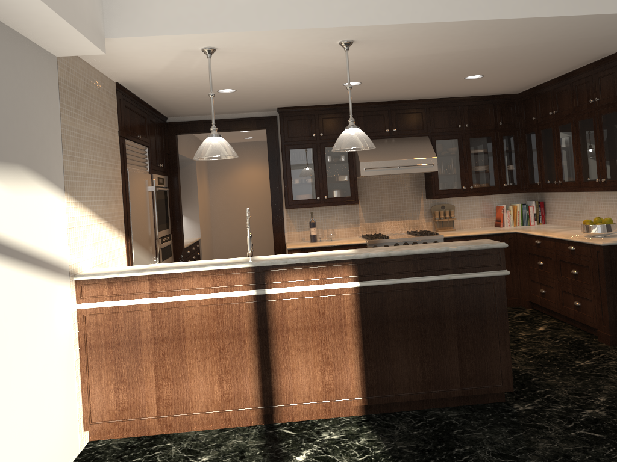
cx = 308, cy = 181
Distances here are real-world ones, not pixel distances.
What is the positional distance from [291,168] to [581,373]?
3739 millimetres

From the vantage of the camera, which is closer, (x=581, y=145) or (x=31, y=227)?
(x=31, y=227)

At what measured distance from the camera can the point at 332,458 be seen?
9.93ft

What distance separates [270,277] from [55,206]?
4.57 feet

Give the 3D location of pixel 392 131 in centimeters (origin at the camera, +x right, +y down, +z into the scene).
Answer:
(105, -62, 662)

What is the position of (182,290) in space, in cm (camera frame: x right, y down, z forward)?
(-82, 71, 345)

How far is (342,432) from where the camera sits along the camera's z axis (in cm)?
334

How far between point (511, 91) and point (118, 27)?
15.8 feet

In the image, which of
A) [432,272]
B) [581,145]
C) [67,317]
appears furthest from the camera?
[581,145]

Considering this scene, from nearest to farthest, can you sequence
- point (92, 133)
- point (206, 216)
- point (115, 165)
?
point (92, 133) < point (115, 165) < point (206, 216)

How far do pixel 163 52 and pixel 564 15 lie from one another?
2.76 meters

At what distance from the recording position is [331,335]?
11.5ft

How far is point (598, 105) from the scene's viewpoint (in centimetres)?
512

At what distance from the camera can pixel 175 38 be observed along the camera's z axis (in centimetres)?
348

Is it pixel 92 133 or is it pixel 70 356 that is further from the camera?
pixel 92 133

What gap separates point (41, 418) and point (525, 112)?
235 inches

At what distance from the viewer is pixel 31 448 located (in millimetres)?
2705

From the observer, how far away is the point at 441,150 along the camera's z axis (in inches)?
262

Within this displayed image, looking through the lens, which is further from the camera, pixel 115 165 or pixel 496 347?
pixel 115 165

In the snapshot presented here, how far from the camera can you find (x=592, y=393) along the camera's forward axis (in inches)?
145

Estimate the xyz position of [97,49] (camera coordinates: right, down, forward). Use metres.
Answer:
(-1.30, -0.81, 3.28)

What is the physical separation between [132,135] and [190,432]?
2.77m

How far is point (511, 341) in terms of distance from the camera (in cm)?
497
